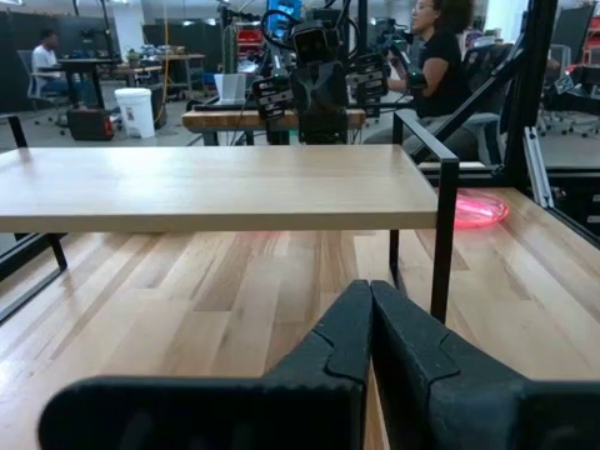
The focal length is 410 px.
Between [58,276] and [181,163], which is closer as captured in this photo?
[181,163]

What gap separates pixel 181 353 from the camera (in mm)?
357

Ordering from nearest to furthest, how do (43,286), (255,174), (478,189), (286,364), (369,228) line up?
(286,364) < (369,228) < (255,174) < (43,286) < (478,189)

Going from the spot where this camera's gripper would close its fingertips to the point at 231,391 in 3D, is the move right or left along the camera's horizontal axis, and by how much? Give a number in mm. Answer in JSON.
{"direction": "left", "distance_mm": 26}

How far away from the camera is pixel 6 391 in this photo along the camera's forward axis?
329 mm

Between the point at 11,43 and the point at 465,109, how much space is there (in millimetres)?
4554

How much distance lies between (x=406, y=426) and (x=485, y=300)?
1.230 feet

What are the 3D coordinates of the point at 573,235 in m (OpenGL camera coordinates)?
(0.377, -0.015, -0.523)

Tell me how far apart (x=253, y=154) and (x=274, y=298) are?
14.9 centimetres

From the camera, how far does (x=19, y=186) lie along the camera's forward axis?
31.8 centimetres

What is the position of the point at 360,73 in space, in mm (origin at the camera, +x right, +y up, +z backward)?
(84, 209, -553)

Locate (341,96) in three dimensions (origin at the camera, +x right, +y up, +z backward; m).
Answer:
(0.055, 0.166, -0.524)

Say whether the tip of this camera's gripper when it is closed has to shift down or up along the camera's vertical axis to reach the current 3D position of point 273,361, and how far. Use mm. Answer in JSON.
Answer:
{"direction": "down", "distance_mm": 94}

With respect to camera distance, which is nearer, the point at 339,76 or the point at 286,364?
the point at 286,364

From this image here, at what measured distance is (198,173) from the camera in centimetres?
33.7

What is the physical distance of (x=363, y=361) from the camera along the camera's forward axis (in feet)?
0.203

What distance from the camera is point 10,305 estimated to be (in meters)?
0.441

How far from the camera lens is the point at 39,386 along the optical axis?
0.331 m

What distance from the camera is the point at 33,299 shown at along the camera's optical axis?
450 mm

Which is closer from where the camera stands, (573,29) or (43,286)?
(43,286)

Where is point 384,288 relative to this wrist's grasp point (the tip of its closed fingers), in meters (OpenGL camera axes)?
(0.000, 0.005, 0.012)

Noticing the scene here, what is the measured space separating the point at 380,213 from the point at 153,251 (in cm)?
38.6

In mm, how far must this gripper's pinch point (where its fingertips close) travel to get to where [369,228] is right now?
140

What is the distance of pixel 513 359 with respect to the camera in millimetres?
320

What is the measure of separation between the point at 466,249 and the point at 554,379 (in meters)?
0.227

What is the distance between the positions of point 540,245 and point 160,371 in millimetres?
470

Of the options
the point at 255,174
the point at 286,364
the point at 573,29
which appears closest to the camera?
the point at 286,364
